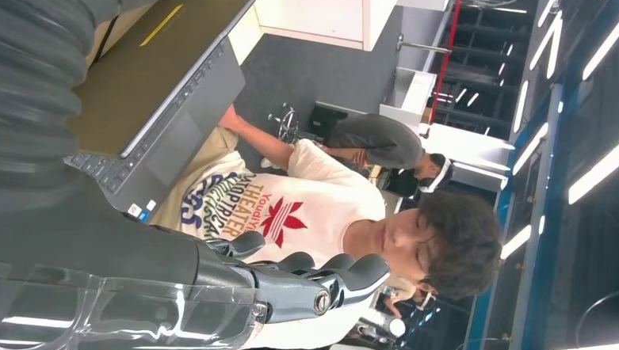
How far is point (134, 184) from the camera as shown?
54.9 cm

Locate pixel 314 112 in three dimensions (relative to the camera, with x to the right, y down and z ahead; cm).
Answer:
(4.1, -55.4, 300.9)

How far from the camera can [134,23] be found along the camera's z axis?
44.7 centimetres

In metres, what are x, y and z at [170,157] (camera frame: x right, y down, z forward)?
(-0.249, -0.031, 0.609)

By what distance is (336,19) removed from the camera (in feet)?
2.009

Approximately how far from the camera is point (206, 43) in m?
0.274

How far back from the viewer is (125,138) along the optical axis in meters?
0.241

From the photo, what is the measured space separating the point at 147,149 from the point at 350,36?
0.409 m

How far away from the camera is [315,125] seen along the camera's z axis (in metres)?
3.020

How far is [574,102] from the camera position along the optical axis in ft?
9.917

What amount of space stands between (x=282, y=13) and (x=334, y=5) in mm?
113

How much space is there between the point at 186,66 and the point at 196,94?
391 mm

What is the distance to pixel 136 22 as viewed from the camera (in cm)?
44.6

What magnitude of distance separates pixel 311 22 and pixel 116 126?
18.86 inches

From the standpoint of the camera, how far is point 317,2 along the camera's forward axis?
1.972ft

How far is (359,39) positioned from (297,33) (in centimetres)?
12.8

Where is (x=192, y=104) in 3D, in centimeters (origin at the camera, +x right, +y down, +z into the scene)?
(-21.7, -13.1, 62.9)
